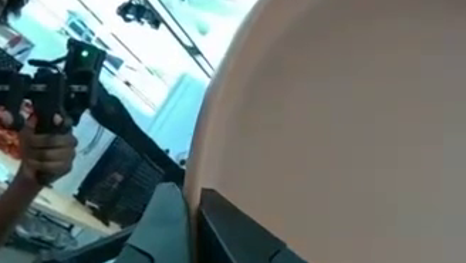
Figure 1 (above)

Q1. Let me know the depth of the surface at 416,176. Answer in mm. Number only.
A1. 156

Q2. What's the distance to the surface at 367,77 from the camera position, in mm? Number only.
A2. 150

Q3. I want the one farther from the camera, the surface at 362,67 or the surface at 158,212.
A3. surface at 362,67

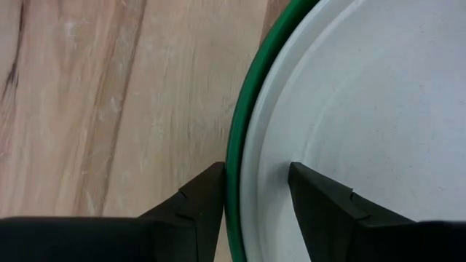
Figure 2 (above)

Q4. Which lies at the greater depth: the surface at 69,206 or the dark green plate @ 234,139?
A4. surface at 69,206

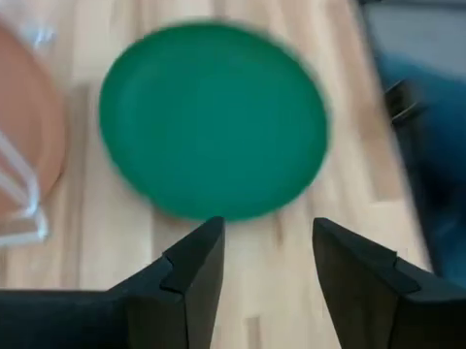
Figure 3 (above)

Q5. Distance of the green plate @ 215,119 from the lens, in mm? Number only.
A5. 379

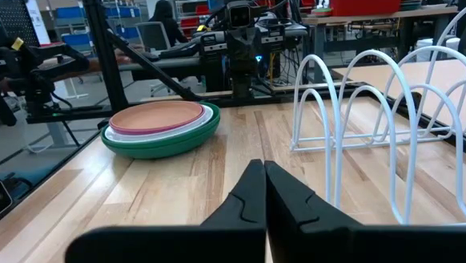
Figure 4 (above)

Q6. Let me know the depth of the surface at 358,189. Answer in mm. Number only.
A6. 352

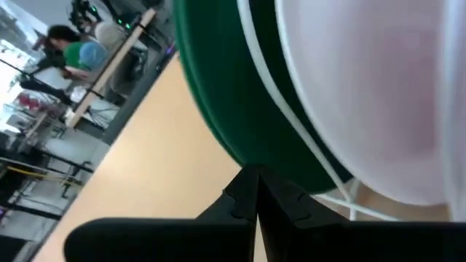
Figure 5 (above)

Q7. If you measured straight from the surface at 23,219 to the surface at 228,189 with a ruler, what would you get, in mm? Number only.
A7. 4772

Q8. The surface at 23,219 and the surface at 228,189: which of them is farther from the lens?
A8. surface at 23,219

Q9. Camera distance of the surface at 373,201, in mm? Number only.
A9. 228

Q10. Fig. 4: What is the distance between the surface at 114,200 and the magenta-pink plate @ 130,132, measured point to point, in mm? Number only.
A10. 140

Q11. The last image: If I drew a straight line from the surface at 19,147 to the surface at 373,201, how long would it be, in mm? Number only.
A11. 2452

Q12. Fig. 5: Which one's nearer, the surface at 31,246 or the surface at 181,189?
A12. surface at 181,189

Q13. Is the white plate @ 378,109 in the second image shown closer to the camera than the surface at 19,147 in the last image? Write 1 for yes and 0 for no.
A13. 1

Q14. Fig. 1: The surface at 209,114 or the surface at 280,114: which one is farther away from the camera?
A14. surface at 280,114

